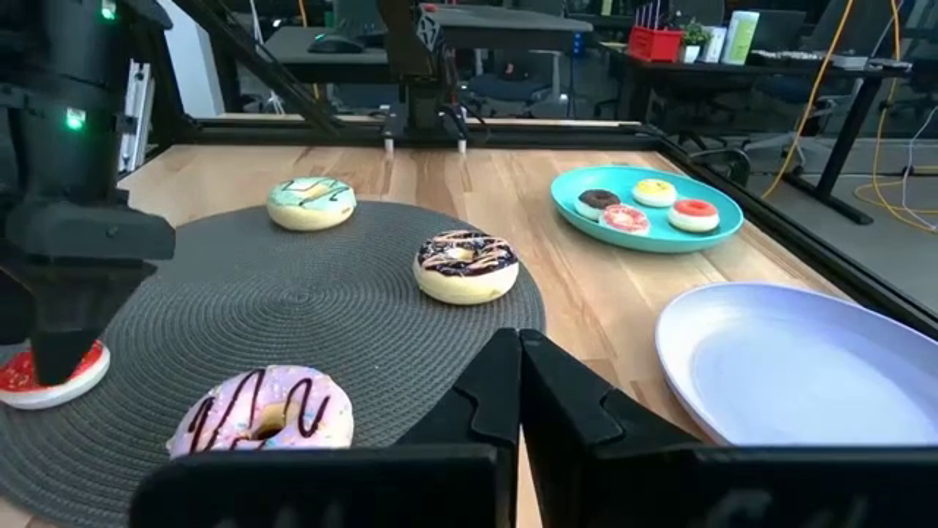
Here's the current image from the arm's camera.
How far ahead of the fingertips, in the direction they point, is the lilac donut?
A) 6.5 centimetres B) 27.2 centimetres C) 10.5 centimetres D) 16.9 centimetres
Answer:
C) 10.5 centimetres
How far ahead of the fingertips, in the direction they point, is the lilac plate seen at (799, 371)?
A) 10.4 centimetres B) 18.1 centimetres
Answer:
B) 18.1 centimetres
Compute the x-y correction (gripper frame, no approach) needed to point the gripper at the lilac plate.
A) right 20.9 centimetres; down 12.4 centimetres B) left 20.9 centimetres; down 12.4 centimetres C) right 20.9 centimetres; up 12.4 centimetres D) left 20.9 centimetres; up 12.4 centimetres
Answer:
A) right 20.9 centimetres; down 12.4 centimetres
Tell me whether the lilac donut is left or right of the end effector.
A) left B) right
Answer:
A) left
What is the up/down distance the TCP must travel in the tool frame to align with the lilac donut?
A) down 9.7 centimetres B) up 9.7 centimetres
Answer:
A) down 9.7 centimetres
